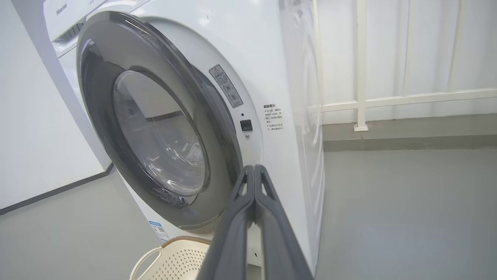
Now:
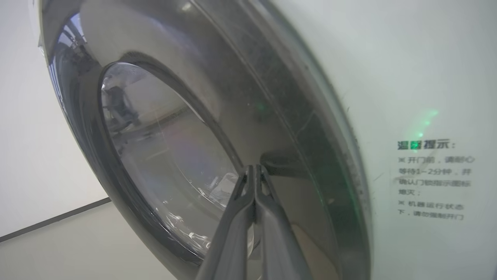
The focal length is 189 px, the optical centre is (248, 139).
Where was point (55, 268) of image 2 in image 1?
[40, 238]
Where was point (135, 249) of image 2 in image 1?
[121, 213]
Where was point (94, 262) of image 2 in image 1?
[81, 228]
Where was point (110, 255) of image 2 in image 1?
[97, 221]
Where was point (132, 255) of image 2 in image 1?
[118, 218]
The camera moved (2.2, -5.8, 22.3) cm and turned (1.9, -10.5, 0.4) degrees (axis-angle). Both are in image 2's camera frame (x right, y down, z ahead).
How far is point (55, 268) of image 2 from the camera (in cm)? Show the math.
In image 1: (40, 238)
Lens distortion: too large to triangulate
Depth by eye ≈ 76.9 cm
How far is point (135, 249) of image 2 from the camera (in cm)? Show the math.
In image 1: (121, 213)
Lens distortion: small
With the camera's turn undone = (121, 213) rotated by (-1.9, 10.5, -0.4) degrees = (165, 213)
Parallax in y = 213 − 249 = -36 px
Pixels from centre = 213 − 139 = 74 px
Depth = (focal length × move down − pixels from centre × move ahead) ÷ parallax = (189 × (-5.8) − 74 × 22.3) ÷ (-36) = (-1096.2 − 1650.2) ÷ (-36) = -2746.4 ÷ (-36) = 76.3 cm
